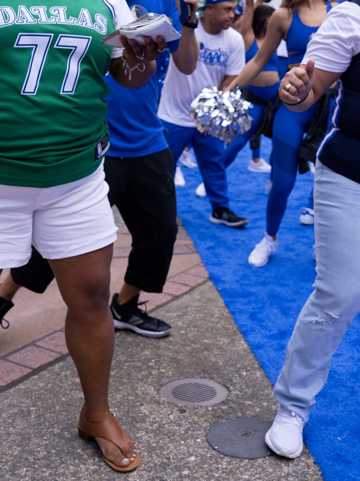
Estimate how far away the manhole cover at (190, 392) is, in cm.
336.5
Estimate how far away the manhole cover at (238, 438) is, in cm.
297.3
